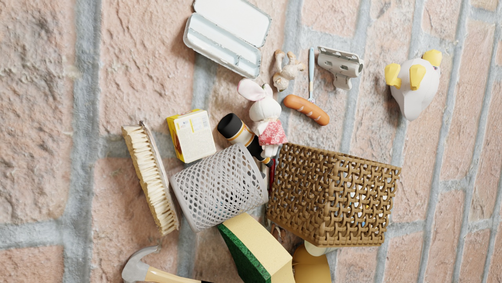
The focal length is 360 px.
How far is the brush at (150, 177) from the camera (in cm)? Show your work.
Edges: (133, 125), (172, 231)
Actual size across the line of sight ≈ 25.1 cm
Size in pixels = sqrt((172 - 133)^2 + (231 - 125)^2) = 113 px
Depth = focal length * actual size / size in pixels = 360 * 25.1 / 113 = 80.0 cm
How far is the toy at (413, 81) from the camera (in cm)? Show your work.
Edges: (413, 58), (413, 120)
Actual size across the line of sight ≈ 19.7 cm
Size in pixels = 120 - 58 = 62 px
Depth = focal length * actual size / size in pixels = 360 * 19.7 / 62 = 114.4 cm
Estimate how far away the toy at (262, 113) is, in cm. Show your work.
Edges: (246, 78), (274, 156)
Actual size across the line of sight ≈ 20.4 cm
Size in pixels = sqrt((274 - 246)^2 + (156 - 78)^2) = 83 px
Depth = focal length * actual size / size in pixels = 360 * 20.4 / 83 = 88.5 cm
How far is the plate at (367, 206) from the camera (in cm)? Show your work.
Edges: (343, 172), (381, 216)
Actual size across the line of sight ≈ 19.3 cm
Size in pixels = sqrt((381 - 343)^2 + (216 - 172)^2) = 58 px
Depth = focal length * actual size / size in pixels = 360 * 19.3 / 58 = 119.8 cm
